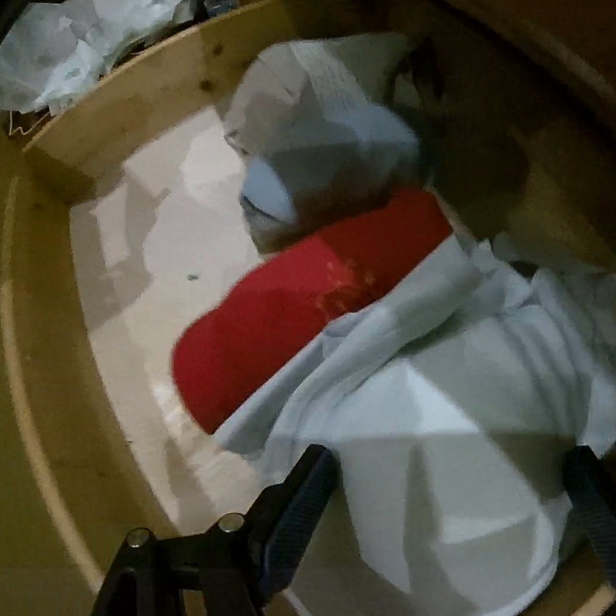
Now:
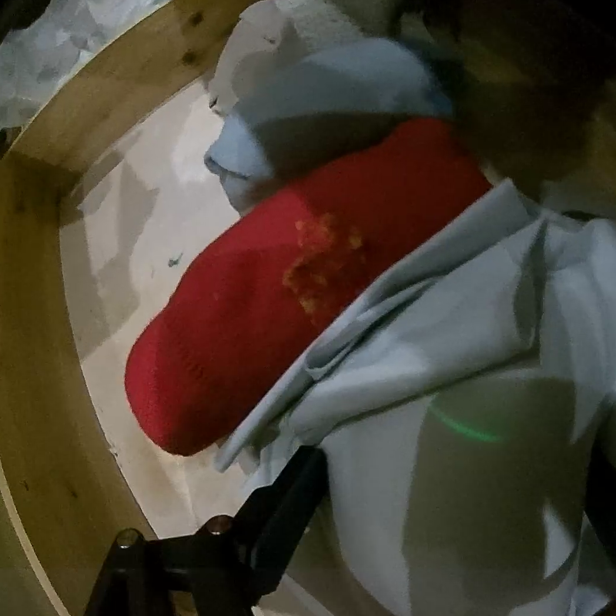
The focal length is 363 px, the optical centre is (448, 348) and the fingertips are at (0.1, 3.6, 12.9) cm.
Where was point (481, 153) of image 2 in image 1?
[449, 200]
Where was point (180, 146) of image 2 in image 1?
[189, 166]
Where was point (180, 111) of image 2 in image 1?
[191, 133]
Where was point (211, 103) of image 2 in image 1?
[227, 134]
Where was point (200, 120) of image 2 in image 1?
[209, 144]
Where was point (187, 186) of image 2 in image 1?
[199, 206]
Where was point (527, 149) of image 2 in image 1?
[484, 191]
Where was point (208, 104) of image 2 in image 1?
[223, 134]
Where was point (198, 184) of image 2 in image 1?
[211, 207]
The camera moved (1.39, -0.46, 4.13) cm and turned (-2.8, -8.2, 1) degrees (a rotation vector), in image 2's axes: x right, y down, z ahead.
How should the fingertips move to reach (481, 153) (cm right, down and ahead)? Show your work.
In image 1: (449, 200)
Lens distortion: too large to triangulate
Depth by eye ≈ 14.7 cm
Right of the camera ≈ 1.5 cm
Down from the camera ≈ -8.9 cm
Offset = (right, down, depth) − fingertips = (1.5, -8.9, 14.7) − (0.1, 3.6, 12.9) = (1.4, -12.5, 1.8) cm
Is that point where the fingertips would close? no
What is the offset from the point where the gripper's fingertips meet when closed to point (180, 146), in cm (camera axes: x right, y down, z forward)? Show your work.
In image 1: (189, 166)
Lens distortion: too large to triangulate
Depth by eye ≈ 13.8 cm
Right of the camera ≈ -15.1 cm
Down from the camera ≈ -11.4 cm
Offset = (right, down, depth) − fingertips = (-15.1, -11.4, 13.8) − (0.1, 3.6, 12.9) = (-15.2, -15.0, 0.9) cm
Is that point where the fingertips would close? no
